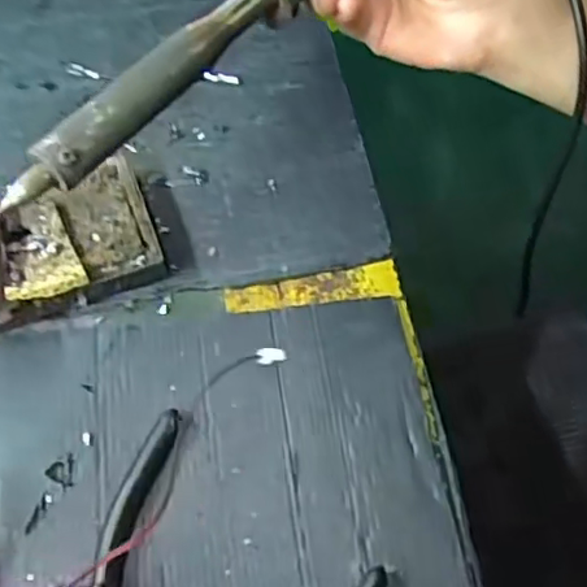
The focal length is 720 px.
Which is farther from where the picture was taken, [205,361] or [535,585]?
[535,585]

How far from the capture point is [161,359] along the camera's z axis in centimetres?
35.2

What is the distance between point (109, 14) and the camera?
457mm

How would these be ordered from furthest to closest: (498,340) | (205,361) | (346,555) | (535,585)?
1. (498,340)
2. (535,585)
3. (205,361)
4. (346,555)

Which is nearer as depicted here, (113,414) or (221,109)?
(113,414)

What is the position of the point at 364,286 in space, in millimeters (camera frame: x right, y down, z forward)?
(37, -4, 373)

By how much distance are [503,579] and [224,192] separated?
0.262 metres

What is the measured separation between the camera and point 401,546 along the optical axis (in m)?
0.310

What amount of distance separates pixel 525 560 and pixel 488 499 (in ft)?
0.123

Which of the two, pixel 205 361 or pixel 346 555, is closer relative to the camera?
pixel 346 555

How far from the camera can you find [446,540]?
30.9 cm

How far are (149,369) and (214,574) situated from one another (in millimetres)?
97

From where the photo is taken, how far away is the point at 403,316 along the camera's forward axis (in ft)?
1.193

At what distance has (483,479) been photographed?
1.394 feet

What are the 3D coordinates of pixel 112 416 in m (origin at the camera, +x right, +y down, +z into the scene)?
(-0.081, 0.055, 0.339)

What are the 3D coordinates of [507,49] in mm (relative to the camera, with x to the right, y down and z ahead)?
(105, -120, 344)

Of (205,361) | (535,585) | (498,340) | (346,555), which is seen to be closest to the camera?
(346,555)

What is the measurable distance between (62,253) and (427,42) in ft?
0.683

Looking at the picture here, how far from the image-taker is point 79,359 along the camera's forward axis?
355mm

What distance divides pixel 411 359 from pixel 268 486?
90 mm

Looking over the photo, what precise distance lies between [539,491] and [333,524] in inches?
6.30

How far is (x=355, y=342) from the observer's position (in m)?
0.353

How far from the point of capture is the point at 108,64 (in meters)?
0.442
